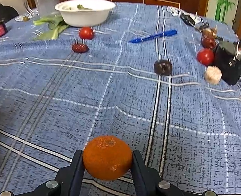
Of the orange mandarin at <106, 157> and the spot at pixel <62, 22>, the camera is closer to the orange mandarin at <106, 157>.
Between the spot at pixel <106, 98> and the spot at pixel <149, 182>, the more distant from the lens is the spot at pixel <106, 98>.
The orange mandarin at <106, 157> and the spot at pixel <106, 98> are eleven centimetres apart.
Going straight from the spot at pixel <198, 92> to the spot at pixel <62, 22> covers thirty-seven centimetres.
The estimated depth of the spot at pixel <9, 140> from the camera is fifteen centimetres.
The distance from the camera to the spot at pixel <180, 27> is thirty-five centimetres.
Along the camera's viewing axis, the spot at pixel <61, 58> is twenty-six centimetres out.
